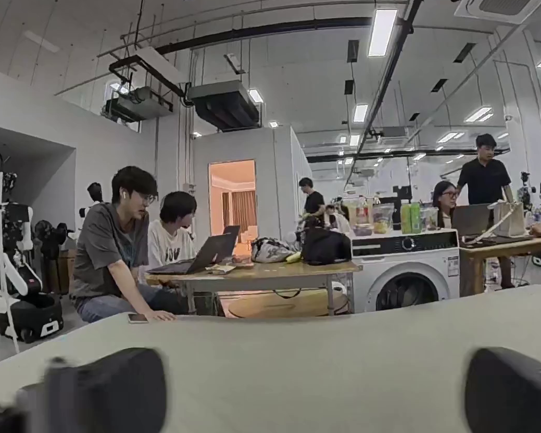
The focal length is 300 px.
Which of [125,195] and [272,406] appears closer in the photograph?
[272,406]

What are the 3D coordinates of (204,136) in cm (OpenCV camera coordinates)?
(-156.3, -185.0, 671.7)

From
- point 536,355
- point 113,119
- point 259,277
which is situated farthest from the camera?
point 113,119

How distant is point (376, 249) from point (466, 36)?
23.061 ft

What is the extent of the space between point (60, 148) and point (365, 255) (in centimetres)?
502.6

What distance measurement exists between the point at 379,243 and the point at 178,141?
577.1 cm

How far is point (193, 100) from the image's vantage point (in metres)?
5.24

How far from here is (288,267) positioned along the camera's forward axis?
4.576ft

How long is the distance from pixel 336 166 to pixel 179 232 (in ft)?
22.26

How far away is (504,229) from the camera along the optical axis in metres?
1.30

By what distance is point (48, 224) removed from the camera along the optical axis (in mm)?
3989

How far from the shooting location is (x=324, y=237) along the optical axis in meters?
1.44

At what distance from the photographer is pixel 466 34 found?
503.8 centimetres

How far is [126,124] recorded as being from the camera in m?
6.04

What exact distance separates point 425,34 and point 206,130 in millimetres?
5735

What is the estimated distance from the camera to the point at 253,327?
1.09 meters

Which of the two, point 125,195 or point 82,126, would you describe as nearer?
point 125,195

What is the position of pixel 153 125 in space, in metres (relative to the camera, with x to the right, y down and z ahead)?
(-2.681, -2.008, 6.219)

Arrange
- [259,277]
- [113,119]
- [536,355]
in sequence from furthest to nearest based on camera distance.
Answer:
1. [113,119]
2. [259,277]
3. [536,355]

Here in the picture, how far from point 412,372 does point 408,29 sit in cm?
448.3

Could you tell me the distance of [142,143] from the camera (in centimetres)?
616.1

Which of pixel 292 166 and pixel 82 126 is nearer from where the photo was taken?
pixel 82 126

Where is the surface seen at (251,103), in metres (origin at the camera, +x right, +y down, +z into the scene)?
(-0.440, -2.330, 5.884)
